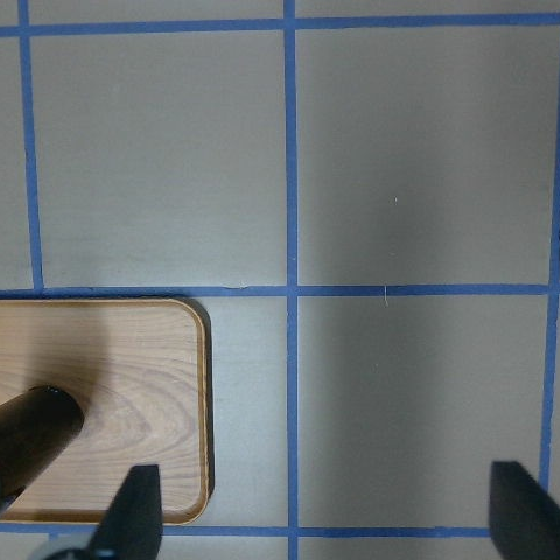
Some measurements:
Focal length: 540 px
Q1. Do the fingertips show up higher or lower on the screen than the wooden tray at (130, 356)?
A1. lower

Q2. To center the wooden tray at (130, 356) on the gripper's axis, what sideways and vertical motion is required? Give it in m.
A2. 0.157 meters to the left, 0.052 meters down

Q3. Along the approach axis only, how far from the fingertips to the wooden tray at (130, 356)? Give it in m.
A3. 0.357 meters

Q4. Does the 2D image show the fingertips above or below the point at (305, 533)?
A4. above

